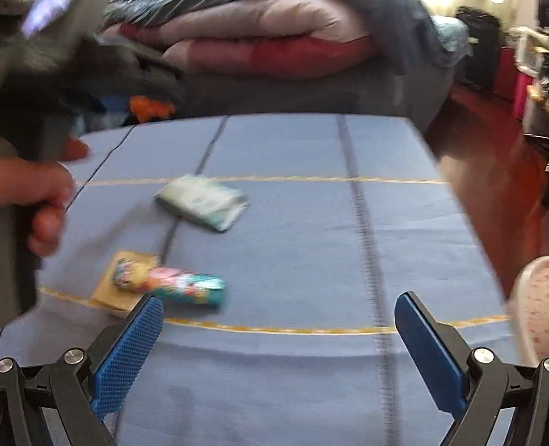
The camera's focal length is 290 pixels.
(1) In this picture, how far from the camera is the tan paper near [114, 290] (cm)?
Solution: about 17.6cm
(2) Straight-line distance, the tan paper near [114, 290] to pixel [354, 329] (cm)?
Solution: about 16.5cm
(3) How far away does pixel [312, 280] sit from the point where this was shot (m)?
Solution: about 0.198m
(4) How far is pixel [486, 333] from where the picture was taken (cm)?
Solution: about 14.8cm
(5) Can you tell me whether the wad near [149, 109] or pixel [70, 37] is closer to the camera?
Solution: pixel [70, 37]
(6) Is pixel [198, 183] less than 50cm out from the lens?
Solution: yes
